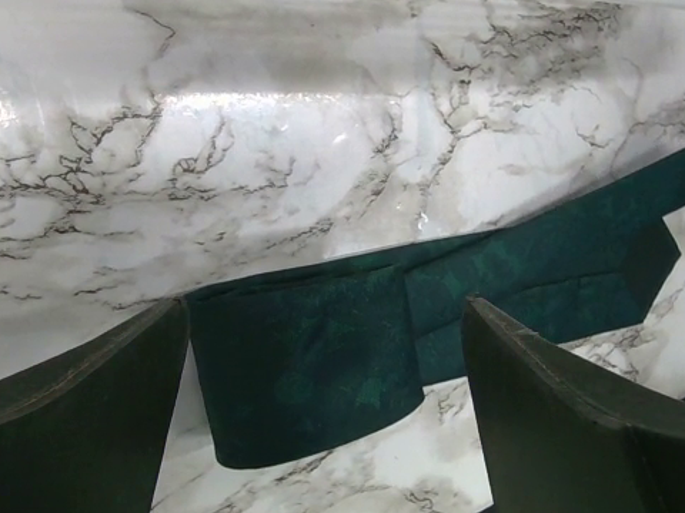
Is it more than 20 cm from the camera to the point at (x=74, y=432)?
1: Yes
2: No

2

Can you tell how far the point at (x=641, y=361) is from the camera?
1: 77 cm
2: 37 cm

2

distance the point at (x=267, y=358) and the point at (x=74, y=432)
1: 10 cm
2: 15 cm
3: 7 cm

1

I need to know: is the point at (x=267, y=358) nearer the camera than the point at (x=575, y=341) is?
1: Yes
2: No

1

How far is the point at (x=264, y=412) from where the picture was taken?
1: 42 cm
2: 19 cm

2

Quick one: depth of the point at (x=661, y=127)?
1: 135 cm
2: 264 cm
3: 69 cm
4: 35 cm

4

If I'm looking through this camera, how far away is the point at (x=396, y=97)?
1: 100 cm
2: 12 cm
3: 50 cm
4: 25 cm

4

